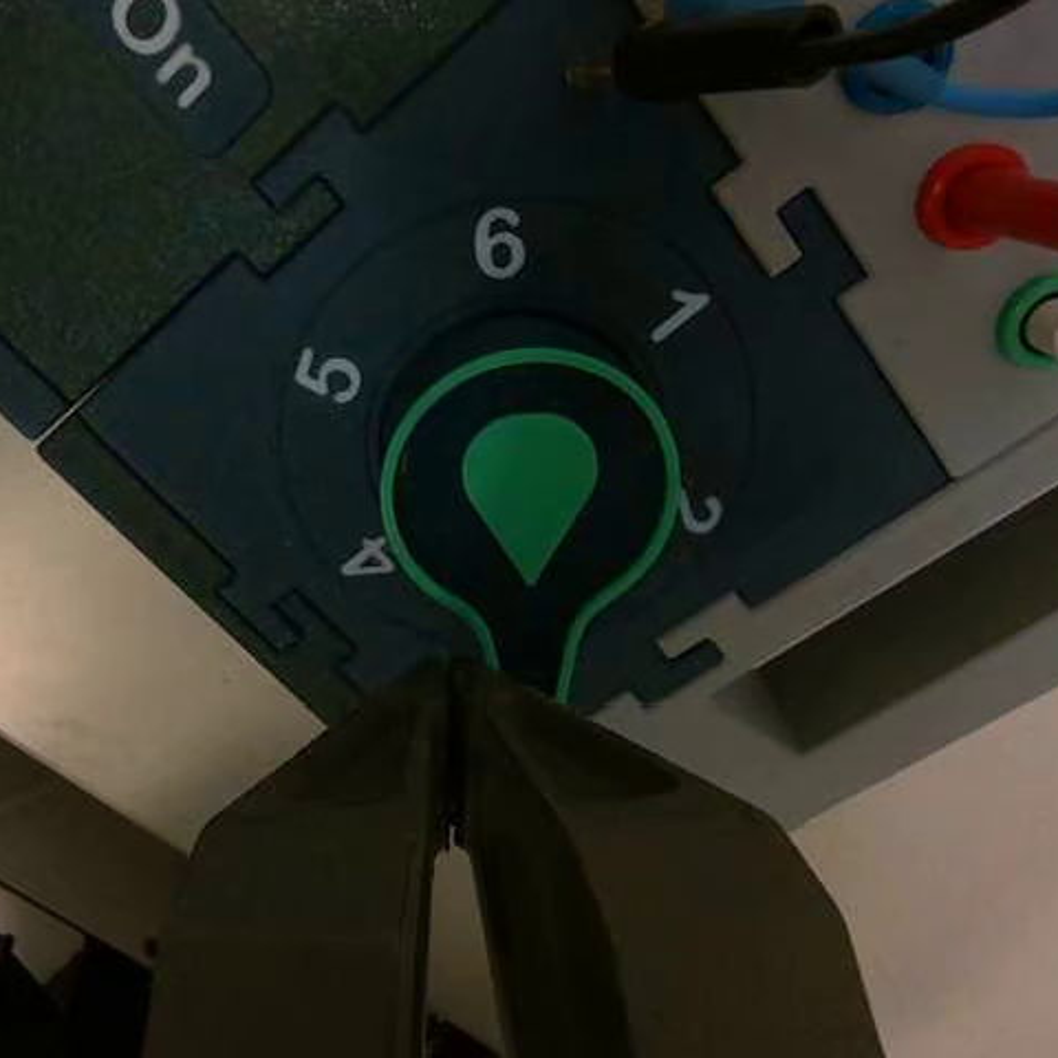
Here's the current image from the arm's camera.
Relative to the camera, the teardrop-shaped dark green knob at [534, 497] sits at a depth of 129 mm.
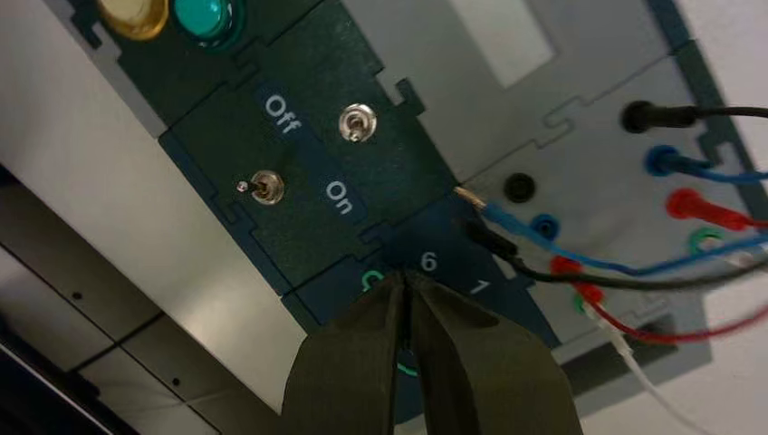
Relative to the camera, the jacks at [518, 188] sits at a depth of 175 mm.
